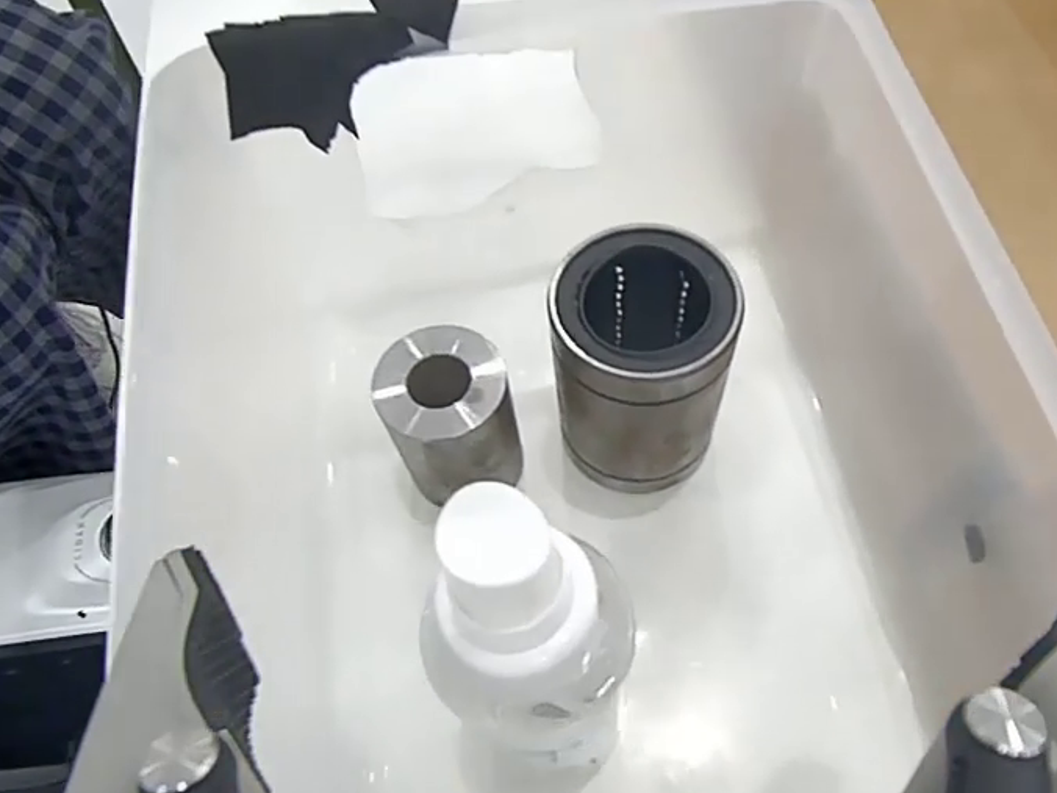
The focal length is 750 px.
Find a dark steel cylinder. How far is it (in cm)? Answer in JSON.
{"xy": [646, 305], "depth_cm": 21.6}
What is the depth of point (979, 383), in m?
0.17
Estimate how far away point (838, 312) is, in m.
0.24
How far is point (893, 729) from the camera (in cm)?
21.8
